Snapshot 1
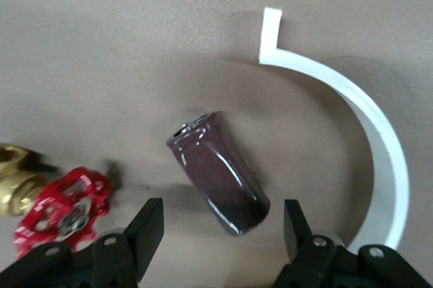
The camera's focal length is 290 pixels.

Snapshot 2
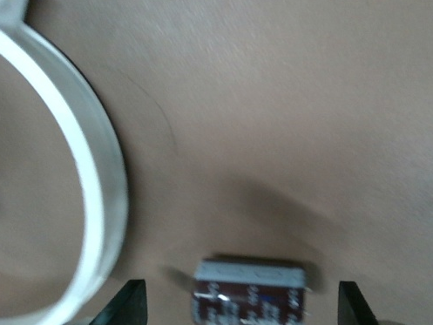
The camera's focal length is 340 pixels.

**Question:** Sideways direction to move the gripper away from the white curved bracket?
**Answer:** Right

